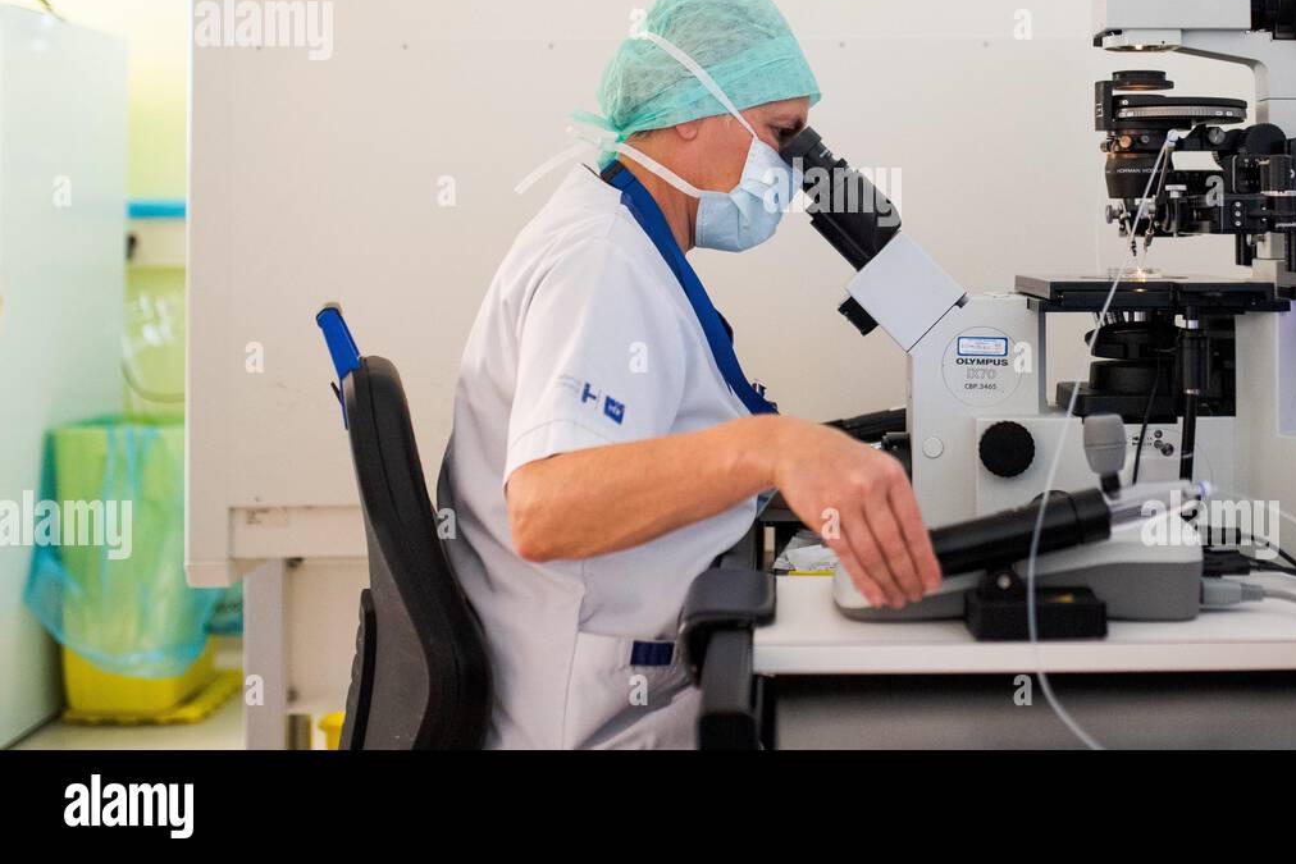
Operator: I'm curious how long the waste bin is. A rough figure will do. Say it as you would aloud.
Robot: Fifty-four centimetres
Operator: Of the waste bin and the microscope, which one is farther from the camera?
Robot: The waste bin
